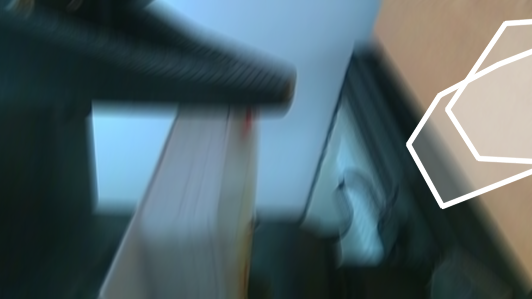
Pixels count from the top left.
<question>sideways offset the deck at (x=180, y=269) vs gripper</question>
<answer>left: 0.020 m</answer>
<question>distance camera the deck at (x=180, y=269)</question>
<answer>0.071 m</answer>
